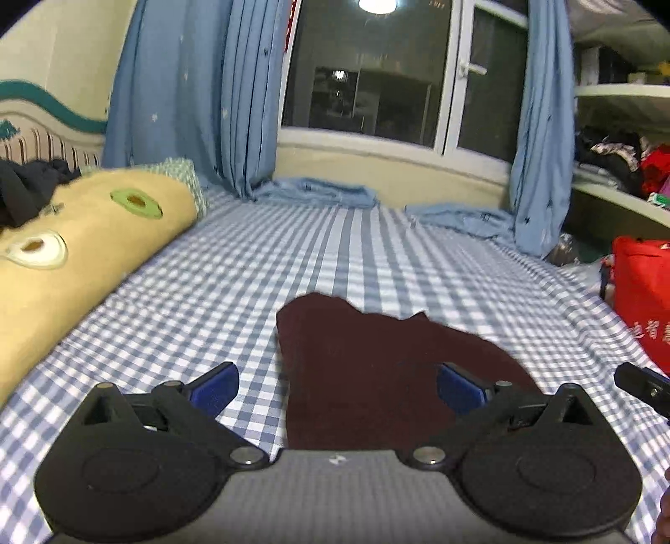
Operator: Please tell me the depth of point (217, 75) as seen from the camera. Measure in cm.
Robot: 101.5
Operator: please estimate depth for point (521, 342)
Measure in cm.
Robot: 49.3
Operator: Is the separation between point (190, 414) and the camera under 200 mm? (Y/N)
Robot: Y.
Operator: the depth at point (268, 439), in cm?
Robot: 27.5
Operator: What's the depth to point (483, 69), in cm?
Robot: 111.3
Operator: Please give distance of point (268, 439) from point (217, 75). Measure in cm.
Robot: 136.8
